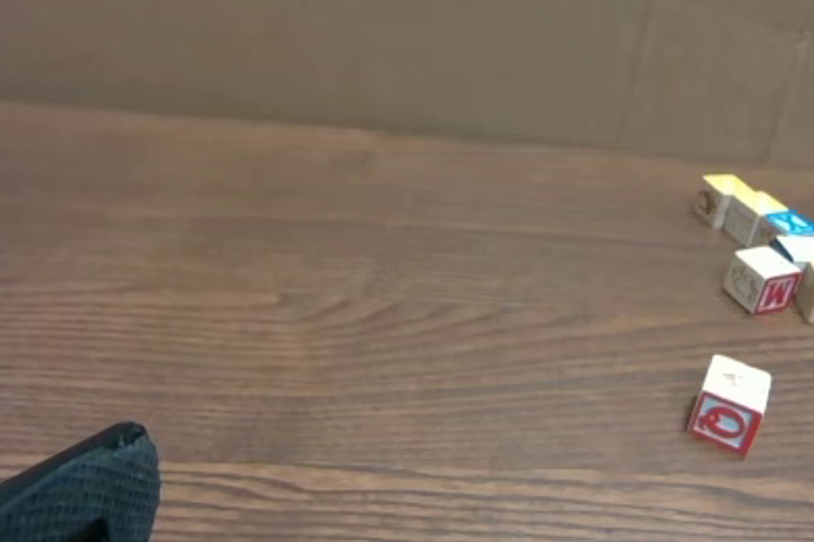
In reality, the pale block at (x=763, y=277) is 0.044 m wide.
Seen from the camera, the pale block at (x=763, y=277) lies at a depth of 0.414 m.
